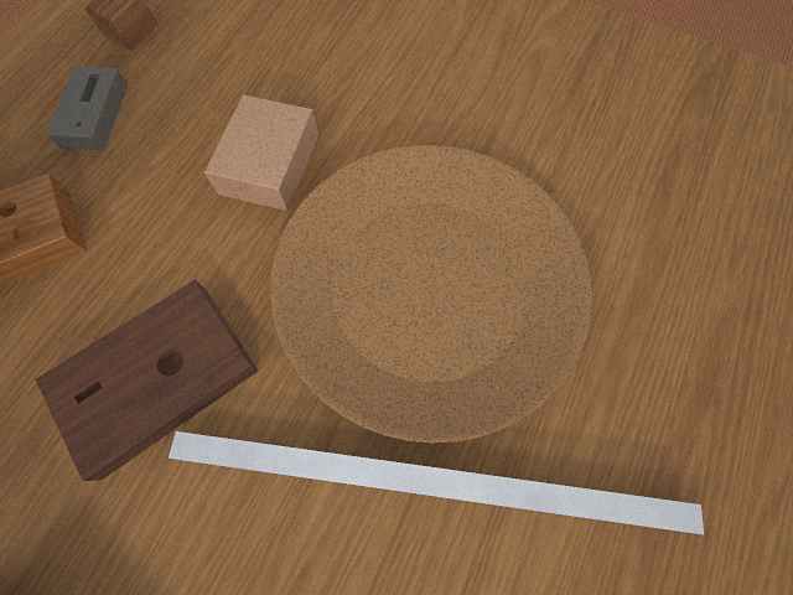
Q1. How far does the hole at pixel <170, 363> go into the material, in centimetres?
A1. 0.7

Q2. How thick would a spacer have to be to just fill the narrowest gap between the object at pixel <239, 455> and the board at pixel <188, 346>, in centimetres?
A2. 0.7

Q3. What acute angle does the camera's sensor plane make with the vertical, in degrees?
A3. 69

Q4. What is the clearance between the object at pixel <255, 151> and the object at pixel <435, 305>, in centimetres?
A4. 1.4

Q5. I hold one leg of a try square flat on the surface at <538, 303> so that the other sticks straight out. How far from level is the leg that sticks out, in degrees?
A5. 64

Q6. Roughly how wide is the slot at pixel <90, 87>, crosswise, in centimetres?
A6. 0.7

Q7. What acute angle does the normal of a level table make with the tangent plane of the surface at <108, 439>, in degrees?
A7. 90

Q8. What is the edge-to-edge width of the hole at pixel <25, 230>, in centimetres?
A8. 1.4

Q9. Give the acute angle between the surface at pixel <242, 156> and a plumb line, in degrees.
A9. 90

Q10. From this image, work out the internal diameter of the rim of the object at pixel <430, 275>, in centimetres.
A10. 18.0

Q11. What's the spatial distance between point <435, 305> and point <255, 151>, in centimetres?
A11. 14.8

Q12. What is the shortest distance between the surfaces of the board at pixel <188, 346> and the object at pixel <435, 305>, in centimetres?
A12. 2.0

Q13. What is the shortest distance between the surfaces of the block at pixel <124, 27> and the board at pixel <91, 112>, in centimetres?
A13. 3.2

